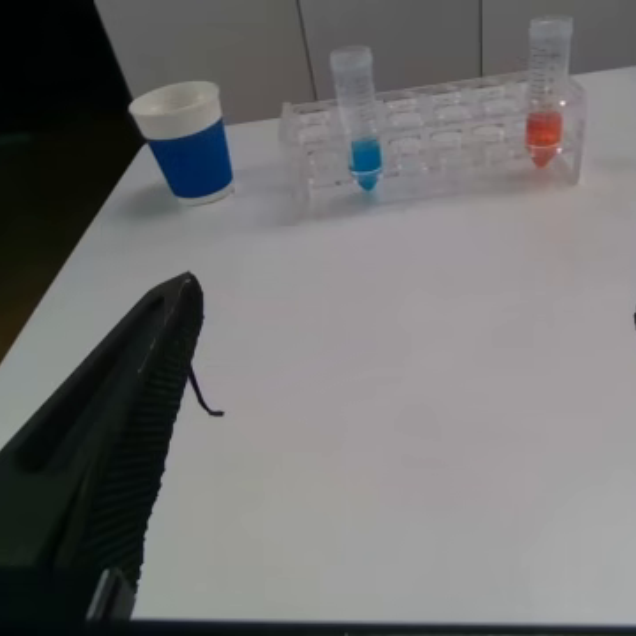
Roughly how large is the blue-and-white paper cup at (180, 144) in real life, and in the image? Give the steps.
Real size ≈ 10.6 cm
Edges: (171, 86), (191, 204)
Apparent size = √((191 − 171)² + (204 − 86)²) = 120 px
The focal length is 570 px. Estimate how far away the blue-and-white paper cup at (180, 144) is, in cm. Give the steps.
Depth = focal length × real size / apparent size = 570 × 10.6 / 120 = 50.4 cm
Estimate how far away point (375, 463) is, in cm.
29.2
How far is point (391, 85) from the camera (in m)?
1.33
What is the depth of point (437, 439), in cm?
29.8
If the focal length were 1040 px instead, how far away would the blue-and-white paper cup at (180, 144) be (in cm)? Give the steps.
Depth = focal length × real size / apparent size = 1040 × 10.6 / 120 = 91.9 cm
